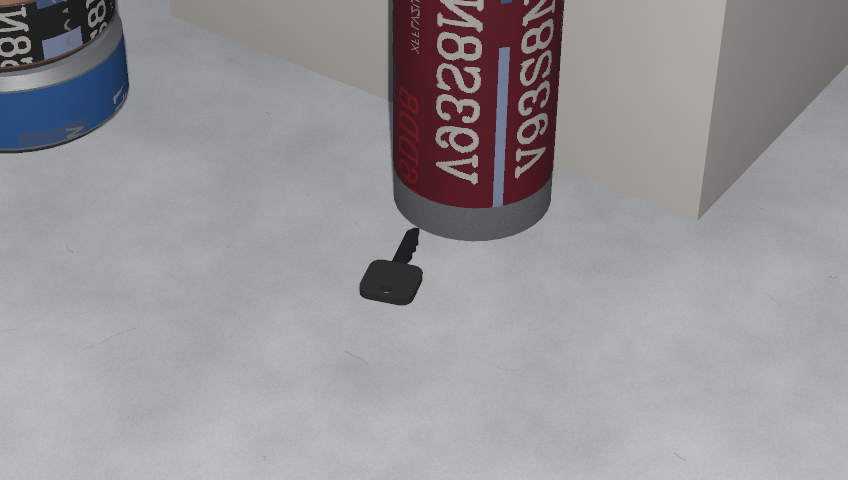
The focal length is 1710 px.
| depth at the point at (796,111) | 69.1 centimeters |
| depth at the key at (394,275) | 60.5 centimeters |
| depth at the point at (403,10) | 58.5 centimeters |
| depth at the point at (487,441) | 54.3 centimeters |
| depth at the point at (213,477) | 53.0 centimeters |
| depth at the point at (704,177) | 62.7 centimeters |
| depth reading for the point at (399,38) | 59.5 centimeters |
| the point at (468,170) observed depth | 60.7 centimeters |
